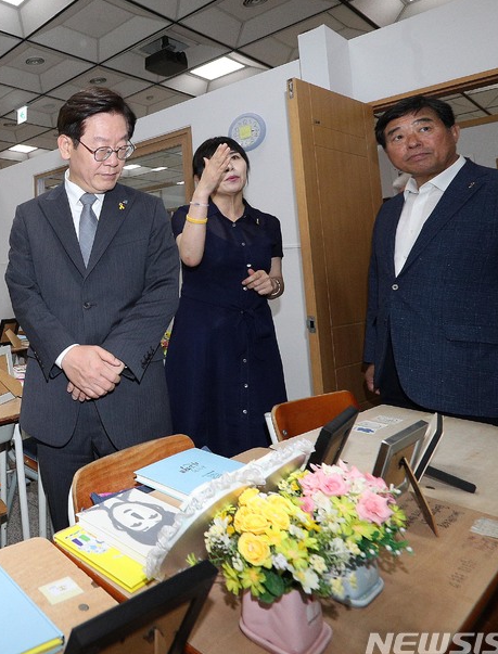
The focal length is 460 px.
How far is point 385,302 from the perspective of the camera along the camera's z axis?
1844mm

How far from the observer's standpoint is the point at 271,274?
217cm

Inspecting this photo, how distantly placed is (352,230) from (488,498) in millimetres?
2151

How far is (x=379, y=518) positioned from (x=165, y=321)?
3.28 feet

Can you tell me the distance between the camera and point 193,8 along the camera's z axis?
3.86 m

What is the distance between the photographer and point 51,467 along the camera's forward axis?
4.64ft

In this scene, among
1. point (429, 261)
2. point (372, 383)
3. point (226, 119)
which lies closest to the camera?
point (429, 261)

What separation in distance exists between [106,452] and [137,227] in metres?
0.71

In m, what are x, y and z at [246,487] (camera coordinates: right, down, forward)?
(0.00, 0.24, 0.70)

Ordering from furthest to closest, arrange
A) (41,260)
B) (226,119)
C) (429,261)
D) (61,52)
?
(61,52) > (226,119) > (429,261) > (41,260)

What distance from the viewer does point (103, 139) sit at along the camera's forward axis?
1.36 metres

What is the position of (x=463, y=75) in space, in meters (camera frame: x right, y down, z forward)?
(1.37, -1.61, 2.92)

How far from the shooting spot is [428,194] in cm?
185

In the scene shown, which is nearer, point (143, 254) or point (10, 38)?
point (143, 254)

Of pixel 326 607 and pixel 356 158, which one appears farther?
pixel 356 158

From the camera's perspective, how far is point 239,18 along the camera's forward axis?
13.4 feet

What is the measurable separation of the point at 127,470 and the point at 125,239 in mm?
691

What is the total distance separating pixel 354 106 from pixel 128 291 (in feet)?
7.75

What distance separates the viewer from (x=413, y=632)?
695mm

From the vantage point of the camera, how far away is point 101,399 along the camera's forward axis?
4.55 feet

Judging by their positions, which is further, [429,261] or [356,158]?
[356,158]

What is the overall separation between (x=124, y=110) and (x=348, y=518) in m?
1.32

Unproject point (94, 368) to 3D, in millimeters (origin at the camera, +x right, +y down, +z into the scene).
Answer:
(-428, 114, 1300)
